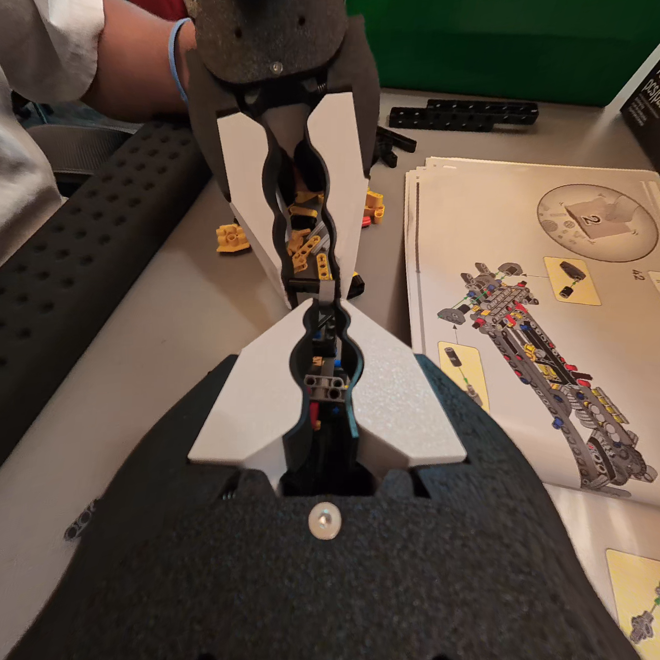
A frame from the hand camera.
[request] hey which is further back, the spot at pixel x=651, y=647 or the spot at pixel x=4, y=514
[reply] the spot at pixel x=4, y=514
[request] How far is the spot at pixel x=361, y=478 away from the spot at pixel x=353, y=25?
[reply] ~22.8 cm
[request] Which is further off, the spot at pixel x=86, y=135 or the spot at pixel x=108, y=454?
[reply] the spot at pixel x=86, y=135
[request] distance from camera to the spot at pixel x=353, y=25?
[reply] ~13.2 cm
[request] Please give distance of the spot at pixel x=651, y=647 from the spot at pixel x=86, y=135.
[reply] ~63.8 cm
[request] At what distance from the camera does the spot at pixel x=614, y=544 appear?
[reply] ~13.1 cm
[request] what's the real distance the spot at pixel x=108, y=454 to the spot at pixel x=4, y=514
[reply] ~6.0 cm
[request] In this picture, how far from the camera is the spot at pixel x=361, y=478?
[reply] ~15.3 cm
